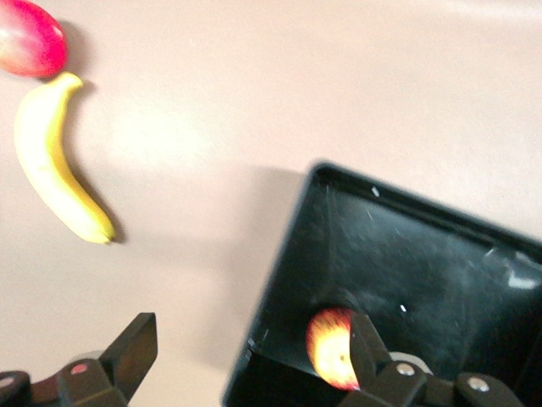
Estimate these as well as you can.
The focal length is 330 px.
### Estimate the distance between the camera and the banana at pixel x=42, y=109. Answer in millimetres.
357

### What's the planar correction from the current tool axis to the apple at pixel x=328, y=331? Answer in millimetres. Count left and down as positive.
-64, +74

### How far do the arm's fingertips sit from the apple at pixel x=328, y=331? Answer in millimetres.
182

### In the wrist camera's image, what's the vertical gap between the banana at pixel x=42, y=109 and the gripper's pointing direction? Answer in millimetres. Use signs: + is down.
-152

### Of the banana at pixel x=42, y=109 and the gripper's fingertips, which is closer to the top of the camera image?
the banana at pixel x=42, y=109

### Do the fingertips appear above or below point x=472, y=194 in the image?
below

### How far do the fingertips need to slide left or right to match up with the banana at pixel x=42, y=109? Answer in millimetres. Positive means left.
+244

